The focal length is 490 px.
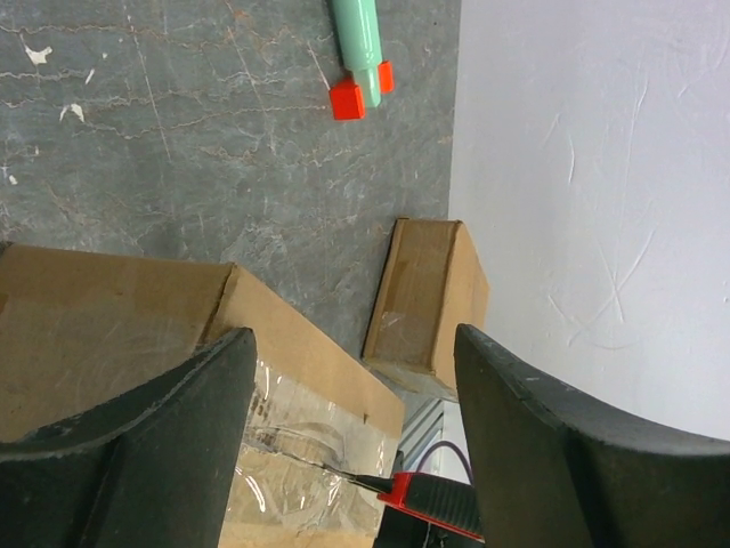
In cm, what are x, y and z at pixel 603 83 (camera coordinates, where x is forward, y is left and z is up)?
(66.5, -32.0, 25.5)

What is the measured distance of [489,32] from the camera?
71.5 cm

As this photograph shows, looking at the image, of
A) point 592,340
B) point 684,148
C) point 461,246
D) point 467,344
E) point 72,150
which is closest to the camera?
point 467,344

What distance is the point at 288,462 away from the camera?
0.173 meters

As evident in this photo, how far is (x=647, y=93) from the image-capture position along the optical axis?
645 mm

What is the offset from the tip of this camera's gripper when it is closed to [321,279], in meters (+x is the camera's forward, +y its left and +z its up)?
(0.273, 0.033, 0.015)

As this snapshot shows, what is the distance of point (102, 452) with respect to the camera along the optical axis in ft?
0.206

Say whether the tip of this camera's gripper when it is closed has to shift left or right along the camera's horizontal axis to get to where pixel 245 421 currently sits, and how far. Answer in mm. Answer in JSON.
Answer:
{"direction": "left", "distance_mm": 32}

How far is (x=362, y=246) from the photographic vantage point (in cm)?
48.8

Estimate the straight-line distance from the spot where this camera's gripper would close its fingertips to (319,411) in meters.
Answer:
0.054

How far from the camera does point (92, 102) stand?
0.219m

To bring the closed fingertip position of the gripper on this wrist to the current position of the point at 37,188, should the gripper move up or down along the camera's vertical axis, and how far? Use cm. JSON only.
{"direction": "up", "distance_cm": 5.5}

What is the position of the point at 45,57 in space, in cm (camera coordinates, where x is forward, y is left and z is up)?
(19.9, 13.2, 8.9)

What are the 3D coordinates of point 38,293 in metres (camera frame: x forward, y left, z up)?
(0.168, 0.114, -0.007)

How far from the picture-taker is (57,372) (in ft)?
0.487

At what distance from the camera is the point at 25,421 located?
0.471 feet

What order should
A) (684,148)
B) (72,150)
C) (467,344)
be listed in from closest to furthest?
1. (467,344)
2. (72,150)
3. (684,148)

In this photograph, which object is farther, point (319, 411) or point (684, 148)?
point (684, 148)

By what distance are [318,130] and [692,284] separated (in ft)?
1.793

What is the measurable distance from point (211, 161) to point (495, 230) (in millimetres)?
538

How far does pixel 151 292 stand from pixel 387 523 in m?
0.462

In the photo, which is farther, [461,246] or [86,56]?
[461,246]

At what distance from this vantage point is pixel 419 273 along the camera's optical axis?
52.1cm

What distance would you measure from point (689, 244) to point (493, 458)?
2.208 feet

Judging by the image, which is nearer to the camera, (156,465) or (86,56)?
(156,465)

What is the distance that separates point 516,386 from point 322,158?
33.3 cm

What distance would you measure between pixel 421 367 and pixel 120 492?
429 mm
